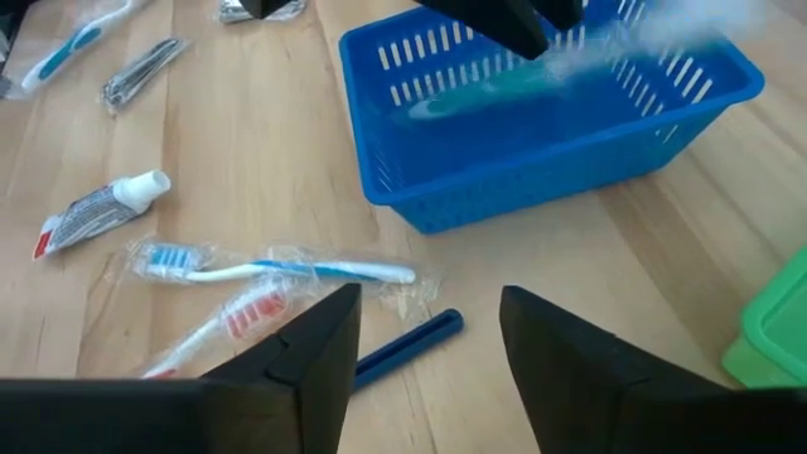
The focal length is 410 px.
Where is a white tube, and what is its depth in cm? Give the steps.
Pixel: (102, 211)
Opposite edges: (89, 193), (108, 229)
Size in pixels = √((108 − 89)² + (229 − 193)²) = 41 px
True size ≈ 2.5 cm
Depth = focal length × true size ÷ size in pixels = 410 × 2.5 ÷ 41 = 25.0 cm
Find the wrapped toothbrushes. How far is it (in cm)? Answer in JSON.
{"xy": [279, 267], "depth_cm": 22.1}
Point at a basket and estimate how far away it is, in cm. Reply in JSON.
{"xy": [434, 107], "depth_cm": 24.7}
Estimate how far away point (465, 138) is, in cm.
23.5
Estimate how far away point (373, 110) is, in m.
0.219
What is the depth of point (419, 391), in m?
0.178
